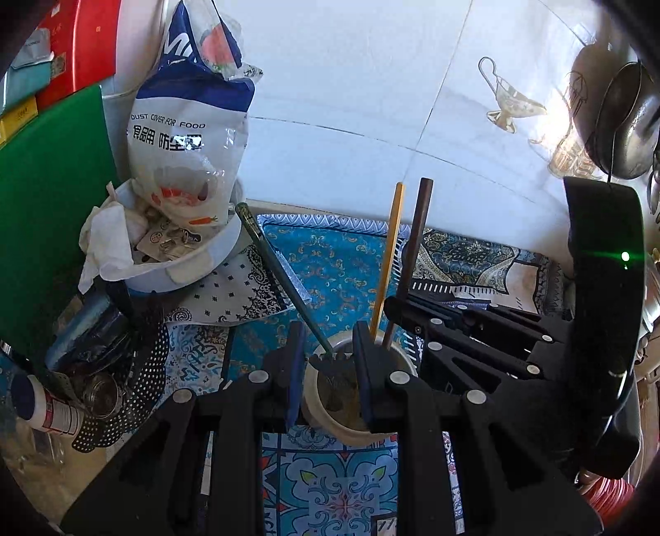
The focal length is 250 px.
Measured from the camera, the closer of the blue patterned cloth at [330, 264] and the cream round cup at [349, 433] is the cream round cup.
The distance from the camera to the spot at pixel [290, 346] comes out to 10 centimetres.
Taking depth into account, the blue patterned cloth at [330, 264] and the cream round cup at [349, 433] are 25 centimetres apart.
Along the camera's viewing axis, the spot at pixel [166, 313] is 21 centimetres out.
The 3D distance between the spot at pixel [177, 388] and the spot at pixel [531, 236] comes to 60 centimetres.
Relative to the camera, the spot at pixel [369, 68] sits at a depth of 21 centimetres.
